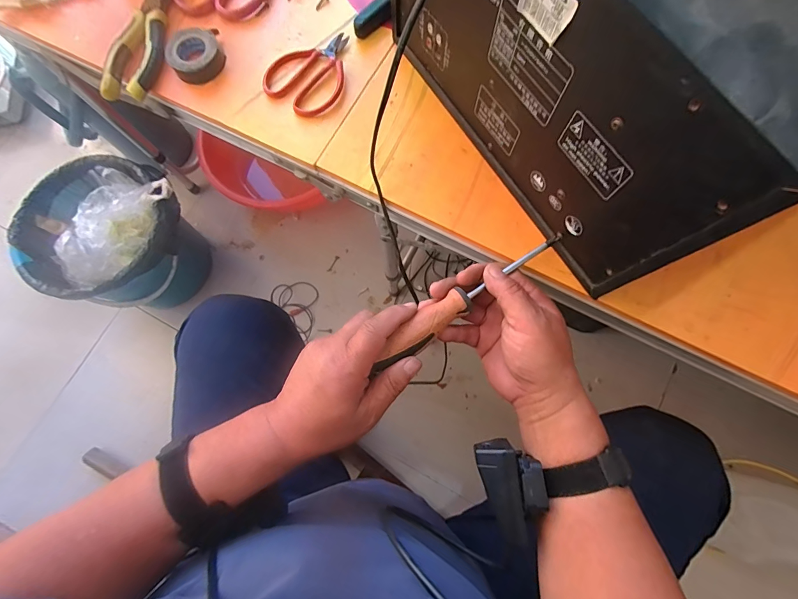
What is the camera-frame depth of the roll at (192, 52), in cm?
39.3
